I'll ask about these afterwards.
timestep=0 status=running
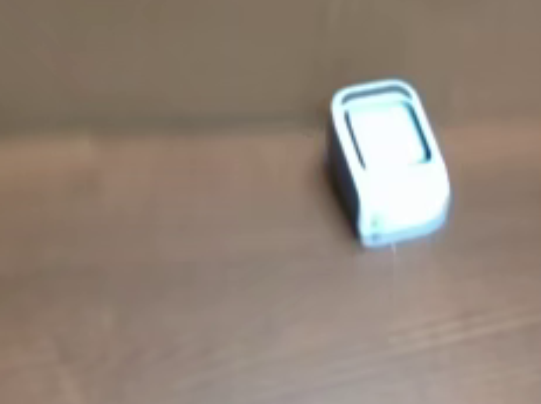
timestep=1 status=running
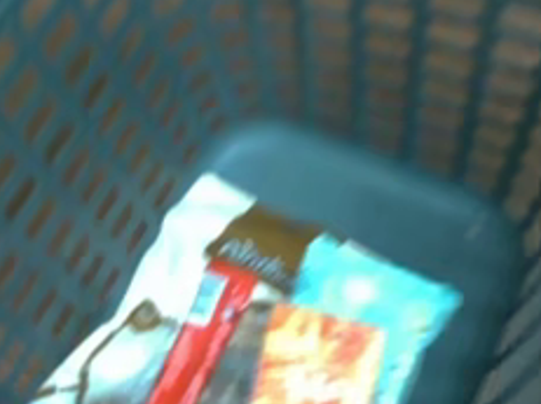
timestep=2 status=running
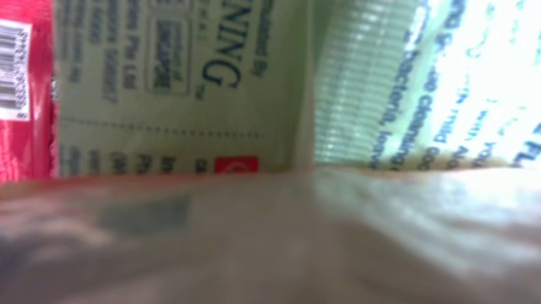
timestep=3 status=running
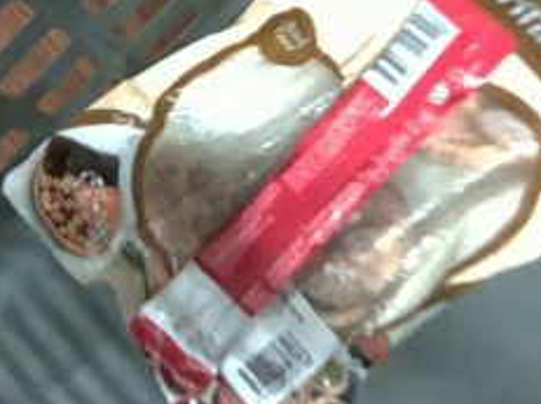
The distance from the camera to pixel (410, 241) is 0.26 meters.
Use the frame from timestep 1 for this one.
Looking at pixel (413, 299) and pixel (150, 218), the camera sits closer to pixel (413, 299).
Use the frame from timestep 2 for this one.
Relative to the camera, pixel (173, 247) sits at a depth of 0.09 meters.
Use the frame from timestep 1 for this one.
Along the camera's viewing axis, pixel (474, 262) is 0.48 meters out.
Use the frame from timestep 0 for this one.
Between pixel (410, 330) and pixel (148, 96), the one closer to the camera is pixel (410, 330).
